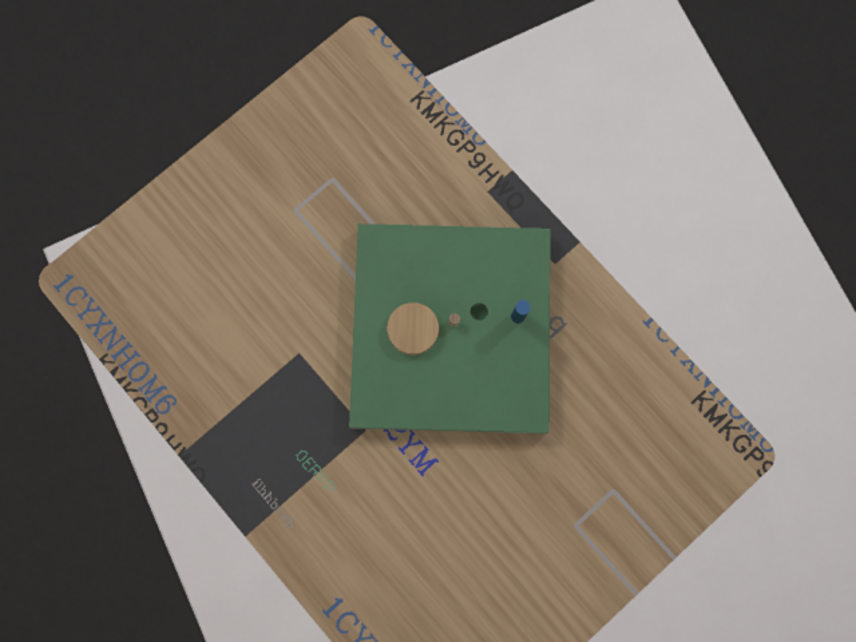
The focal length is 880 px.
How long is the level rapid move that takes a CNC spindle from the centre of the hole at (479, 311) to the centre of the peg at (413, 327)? 2 inches
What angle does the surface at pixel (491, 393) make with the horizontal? 0 degrees
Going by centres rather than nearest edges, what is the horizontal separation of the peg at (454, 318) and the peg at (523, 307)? 2 inches
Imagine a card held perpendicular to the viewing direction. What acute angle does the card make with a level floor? 10 degrees
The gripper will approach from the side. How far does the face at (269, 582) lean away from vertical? 90 degrees
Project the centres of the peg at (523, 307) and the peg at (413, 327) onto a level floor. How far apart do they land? 3 inches
